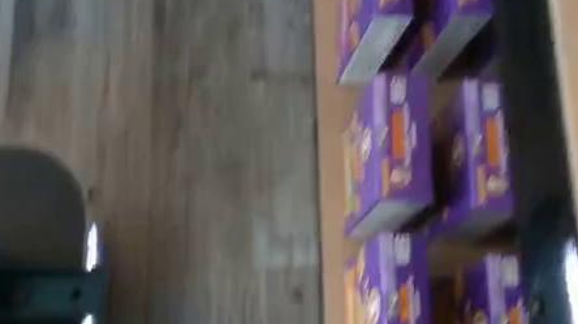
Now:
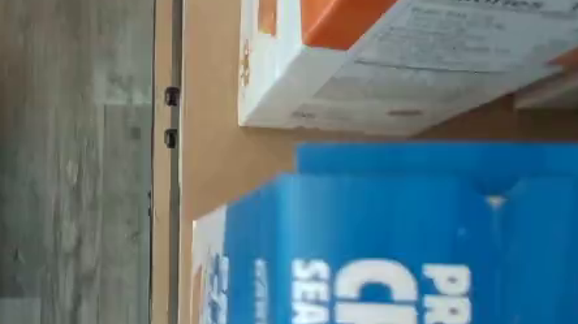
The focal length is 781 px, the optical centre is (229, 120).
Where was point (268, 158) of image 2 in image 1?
out of view
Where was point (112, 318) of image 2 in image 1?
out of view
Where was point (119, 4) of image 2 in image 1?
[277, 163]
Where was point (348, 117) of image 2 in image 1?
out of view
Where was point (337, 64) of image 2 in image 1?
out of view
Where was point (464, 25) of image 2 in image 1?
out of view
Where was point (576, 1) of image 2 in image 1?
out of view
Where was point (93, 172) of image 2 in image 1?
out of view
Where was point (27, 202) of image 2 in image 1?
out of view
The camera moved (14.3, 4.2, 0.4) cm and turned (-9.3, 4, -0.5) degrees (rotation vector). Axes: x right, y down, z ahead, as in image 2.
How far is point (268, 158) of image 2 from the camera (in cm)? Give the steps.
In image 1: out of view, so can't triangulate
Estimated depth ≈ 32.3 cm
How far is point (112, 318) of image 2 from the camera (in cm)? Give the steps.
In image 1: out of view, so can't triangulate
Estimated depth ≈ 99.9 cm
